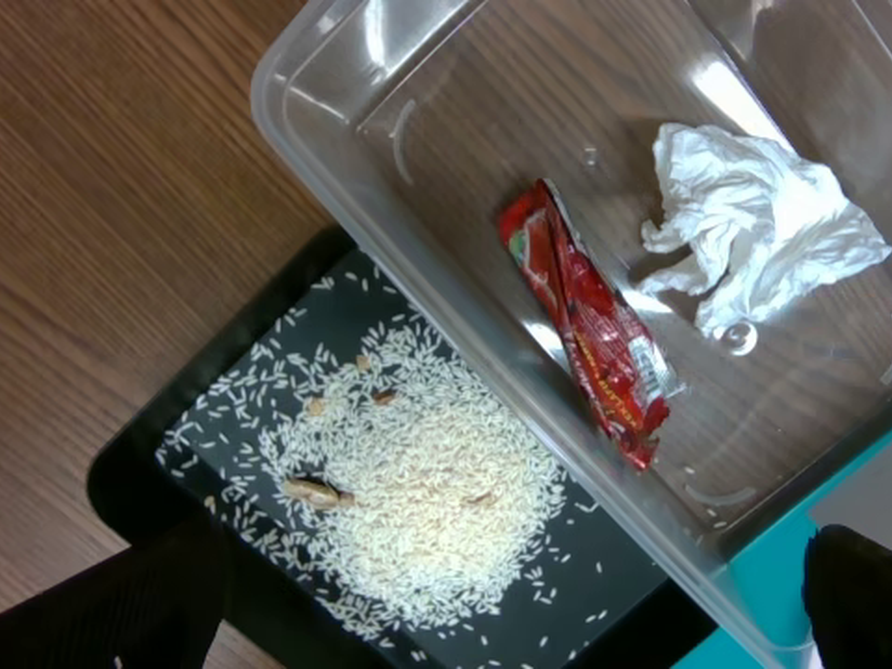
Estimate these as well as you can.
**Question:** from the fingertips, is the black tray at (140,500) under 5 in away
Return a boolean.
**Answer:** False

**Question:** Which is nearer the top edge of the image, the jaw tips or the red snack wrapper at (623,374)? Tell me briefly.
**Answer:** The red snack wrapper at (623,374) is nearer the top of the image than the jaw tips.

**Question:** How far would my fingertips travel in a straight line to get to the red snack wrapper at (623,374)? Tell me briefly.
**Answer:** That's about 7.7 in.

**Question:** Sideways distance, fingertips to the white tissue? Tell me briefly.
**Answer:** It's 4.4 in right.

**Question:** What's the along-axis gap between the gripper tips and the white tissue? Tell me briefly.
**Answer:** 7.1 in or so.

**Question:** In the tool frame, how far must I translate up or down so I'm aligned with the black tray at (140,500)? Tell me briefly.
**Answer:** You'd move 5.1 in down.

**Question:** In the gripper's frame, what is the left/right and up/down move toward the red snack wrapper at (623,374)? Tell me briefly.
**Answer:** The gripper should go 1.9 in right and 2.7 in down.

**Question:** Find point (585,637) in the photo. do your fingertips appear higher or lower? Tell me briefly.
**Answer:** The fingertips are higher in the photo.

